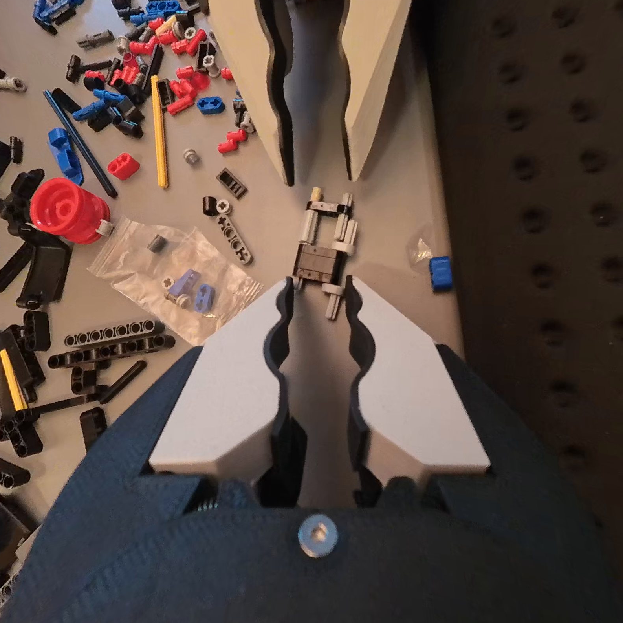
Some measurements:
**If I'm looking through this camera, how far away is the spot at pixel x=319, y=247 (centimeters)?**
~15.4 centimetres.

**What's the range from the camera to the black dimpled mat at pixel x=556, y=223 (centimeters)?**
~11.9 centimetres.

**Is it the red wheel at pixel x=66, y=215 or the grey table at pixel x=385, y=199 that's farther from the camera?**
The red wheel.

**What's the camera depth reading for the yellow axle at pixel x=159, y=129 (centimeters)?**
~18.7 centimetres.

**Measured from the camera, is the spot at pixel x=391, y=190 farther than the spot at pixel x=542, y=325?**
Yes.

**how far away is the spot at pixel x=345, y=400 from the camera in this shot
Answer in centimeters.**
~14.7 centimetres.

**Give me the depth of the spot at pixel x=252, y=493. Answer in centimeters.**
~5.8 centimetres.

**What's the distance between the yellow axle at pixel x=159, y=129 and the red wheel at pixel x=66, y=215 (centimeters)?**
~7.2 centimetres.

